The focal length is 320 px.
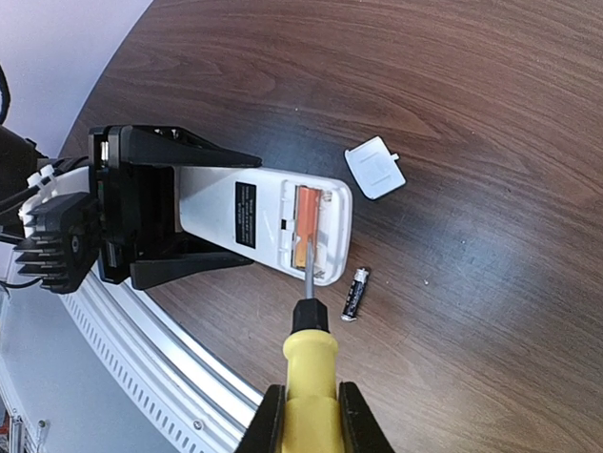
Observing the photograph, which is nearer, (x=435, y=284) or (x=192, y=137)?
(x=192, y=137)

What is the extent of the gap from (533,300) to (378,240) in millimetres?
135

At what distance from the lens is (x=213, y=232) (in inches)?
7.94

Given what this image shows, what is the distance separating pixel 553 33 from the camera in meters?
0.220

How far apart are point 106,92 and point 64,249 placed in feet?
1.711

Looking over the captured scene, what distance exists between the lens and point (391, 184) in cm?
25.5

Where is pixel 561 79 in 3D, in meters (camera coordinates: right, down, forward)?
(0.244, -0.138, 0.212)

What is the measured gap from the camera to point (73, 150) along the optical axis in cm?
48.3

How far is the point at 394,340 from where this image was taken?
0.232 m

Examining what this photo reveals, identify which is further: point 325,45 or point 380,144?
point 325,45

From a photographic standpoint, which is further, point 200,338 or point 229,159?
point 200,338

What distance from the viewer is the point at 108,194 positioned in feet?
0.551

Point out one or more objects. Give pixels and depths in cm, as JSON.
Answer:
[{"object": "yellow-handled screwdriver", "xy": [311, 370], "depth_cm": 9.0}, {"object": "orange battery", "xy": [307, 216], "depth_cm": 16.2}]

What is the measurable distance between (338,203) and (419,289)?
126 mm

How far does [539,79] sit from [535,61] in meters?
0.023

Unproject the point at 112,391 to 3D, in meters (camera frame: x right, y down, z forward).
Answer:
(-0.241, 0.210, 0.328)

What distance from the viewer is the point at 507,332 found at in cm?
20.0

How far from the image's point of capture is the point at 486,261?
0.218m
